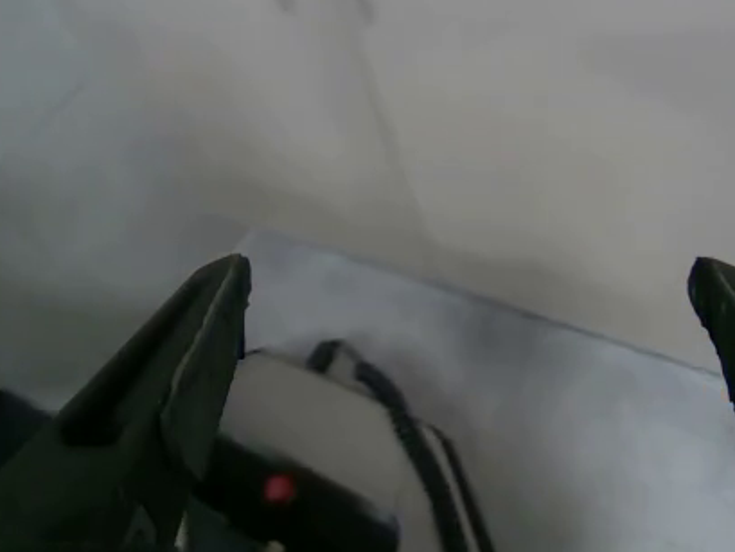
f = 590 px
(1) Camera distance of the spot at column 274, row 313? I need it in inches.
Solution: 39 in
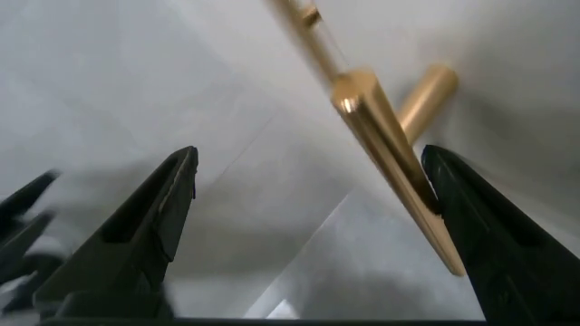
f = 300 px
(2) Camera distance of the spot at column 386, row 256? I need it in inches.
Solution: 30 in
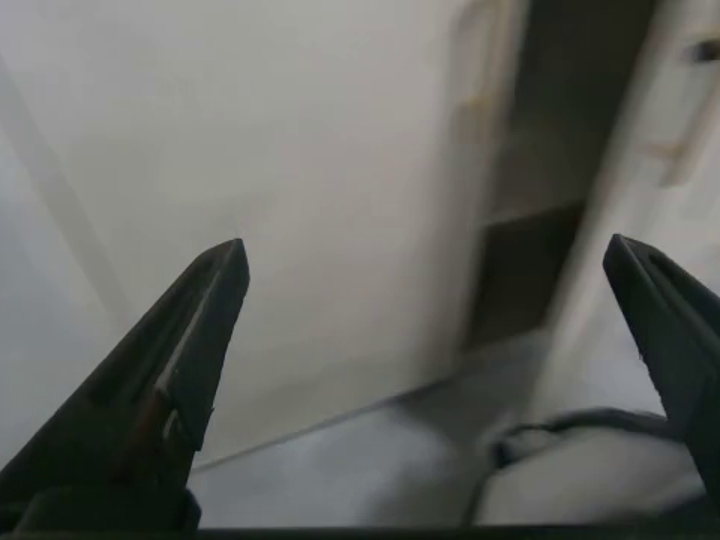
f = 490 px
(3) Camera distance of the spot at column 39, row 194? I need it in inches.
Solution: 15 in
